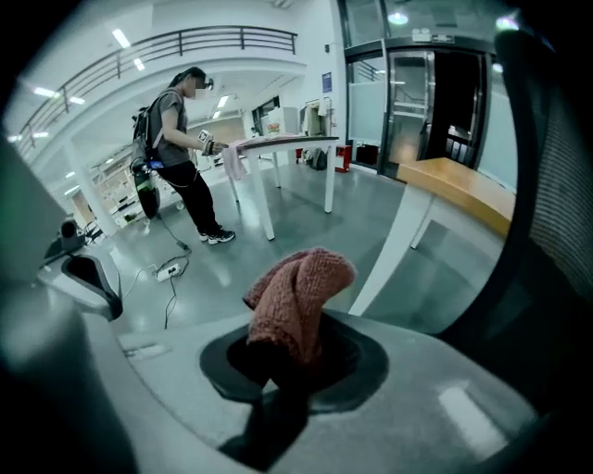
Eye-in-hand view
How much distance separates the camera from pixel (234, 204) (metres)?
1.8m.
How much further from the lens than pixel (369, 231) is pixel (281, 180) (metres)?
1.3m.
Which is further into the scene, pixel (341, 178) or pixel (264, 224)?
Pixel (341, 178).
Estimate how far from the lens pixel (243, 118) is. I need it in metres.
4.8m.
